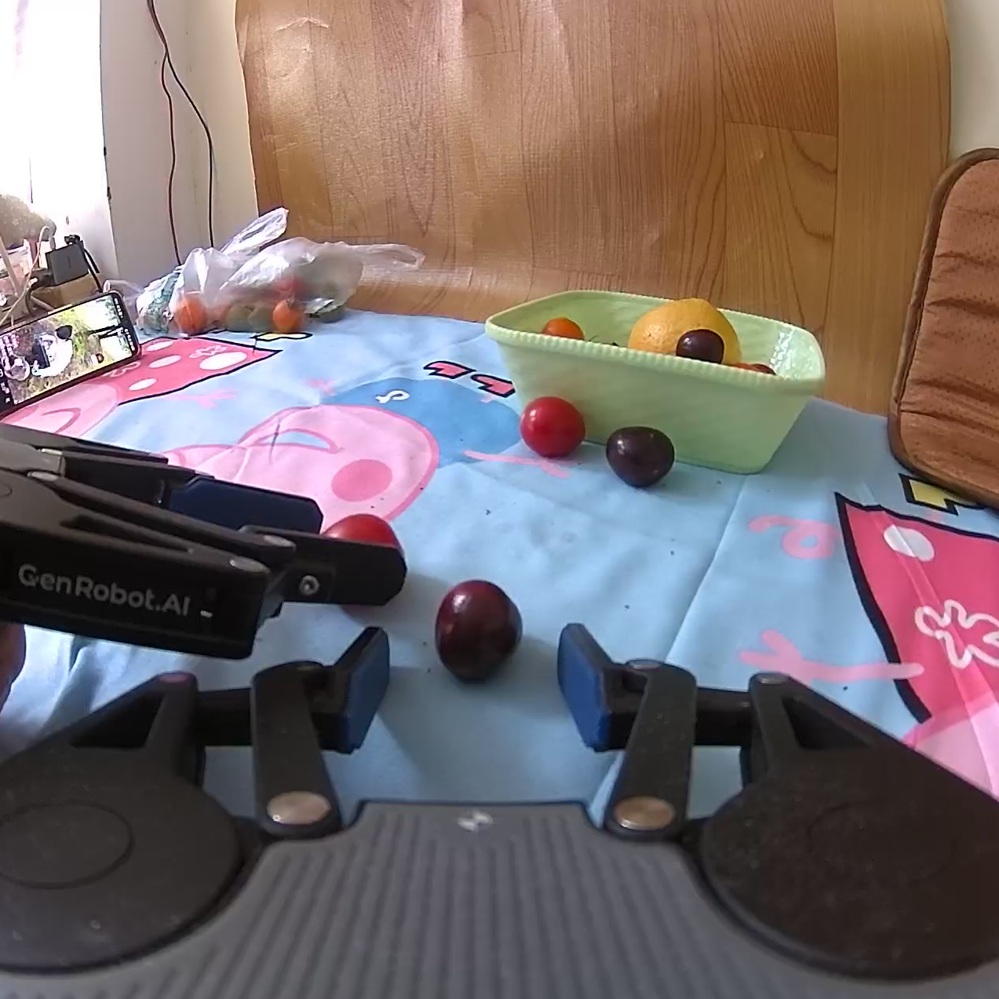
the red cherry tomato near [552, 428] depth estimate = 26 cm
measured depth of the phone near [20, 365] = 38 cm
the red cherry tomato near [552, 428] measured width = 3 cm
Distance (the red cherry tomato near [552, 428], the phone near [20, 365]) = 45 cm
